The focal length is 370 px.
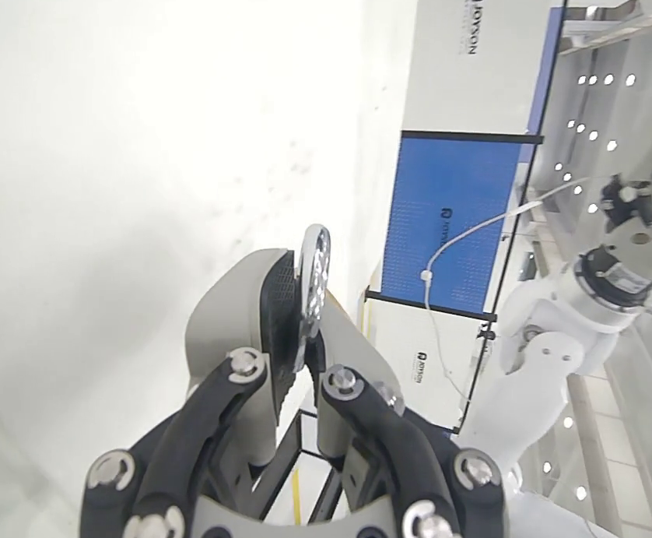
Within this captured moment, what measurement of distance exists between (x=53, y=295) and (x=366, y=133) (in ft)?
1.12

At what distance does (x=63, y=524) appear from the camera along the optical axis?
0.12 metres

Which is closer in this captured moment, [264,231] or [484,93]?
[264,231]

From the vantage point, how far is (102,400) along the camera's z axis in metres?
0.12

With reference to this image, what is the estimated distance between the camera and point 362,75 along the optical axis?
0.33m

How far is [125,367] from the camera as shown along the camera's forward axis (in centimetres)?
13.0

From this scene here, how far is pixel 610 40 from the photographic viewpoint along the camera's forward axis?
28.510ft

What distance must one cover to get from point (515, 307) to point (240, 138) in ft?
1.20

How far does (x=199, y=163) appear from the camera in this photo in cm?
14.7

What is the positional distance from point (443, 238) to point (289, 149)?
293.3 cm

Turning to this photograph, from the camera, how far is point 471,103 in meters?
2.60

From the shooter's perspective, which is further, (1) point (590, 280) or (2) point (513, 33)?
(2) point (513, 33)

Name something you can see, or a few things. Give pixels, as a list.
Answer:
- key [316, 283]

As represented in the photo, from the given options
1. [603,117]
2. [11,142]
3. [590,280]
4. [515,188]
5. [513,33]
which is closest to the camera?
[11,142]

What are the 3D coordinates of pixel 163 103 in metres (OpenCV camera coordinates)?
(-0.055, -0.056, 0.123)

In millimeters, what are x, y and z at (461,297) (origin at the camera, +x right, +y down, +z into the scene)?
(1146, 238, 3199)

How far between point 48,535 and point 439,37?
2988 mm

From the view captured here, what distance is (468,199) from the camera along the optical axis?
281.1cm
